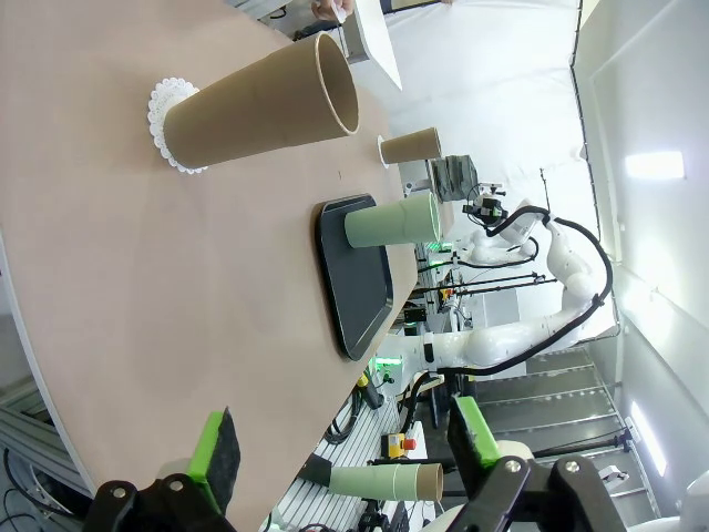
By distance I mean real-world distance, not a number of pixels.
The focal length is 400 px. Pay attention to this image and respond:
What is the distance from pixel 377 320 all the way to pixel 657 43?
10.037 feet

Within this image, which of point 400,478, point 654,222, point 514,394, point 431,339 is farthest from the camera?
point 514,394

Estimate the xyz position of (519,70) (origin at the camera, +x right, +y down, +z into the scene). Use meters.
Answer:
(1.204, -1.448, 2.488)

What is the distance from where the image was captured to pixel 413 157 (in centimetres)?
104.9

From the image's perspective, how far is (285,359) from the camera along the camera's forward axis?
467 millimetres

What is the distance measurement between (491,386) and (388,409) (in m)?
3.759

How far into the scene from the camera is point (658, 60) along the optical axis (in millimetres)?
2048

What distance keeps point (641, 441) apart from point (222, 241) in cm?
401.5

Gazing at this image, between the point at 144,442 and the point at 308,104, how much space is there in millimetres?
276

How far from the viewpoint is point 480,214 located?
127.7cm

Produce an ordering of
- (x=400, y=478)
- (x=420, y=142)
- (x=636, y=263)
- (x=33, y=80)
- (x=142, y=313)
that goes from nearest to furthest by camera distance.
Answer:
(x=33, y=80), (x=142, y=313), (x=400, y=478), (x=420, y=142), (x=636, y=263)

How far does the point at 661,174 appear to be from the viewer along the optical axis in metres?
2.462

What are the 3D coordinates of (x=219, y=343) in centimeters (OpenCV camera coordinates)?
(-12.5, 6.8, 36.1)

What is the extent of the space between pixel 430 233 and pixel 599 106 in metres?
4.035

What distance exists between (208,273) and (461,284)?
2.590 metres

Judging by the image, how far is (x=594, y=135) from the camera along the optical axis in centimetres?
351.1

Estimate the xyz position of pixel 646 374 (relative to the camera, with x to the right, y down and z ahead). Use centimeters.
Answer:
(286.0, 100.7, 307.9)

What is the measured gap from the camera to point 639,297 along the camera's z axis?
3192 millimetres

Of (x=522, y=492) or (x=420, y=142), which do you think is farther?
(x=420, y=142)

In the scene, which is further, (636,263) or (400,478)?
(636,263)

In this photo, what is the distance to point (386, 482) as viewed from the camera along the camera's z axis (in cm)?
76.3

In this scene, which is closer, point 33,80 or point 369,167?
point 33,80

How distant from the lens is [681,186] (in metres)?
2.206
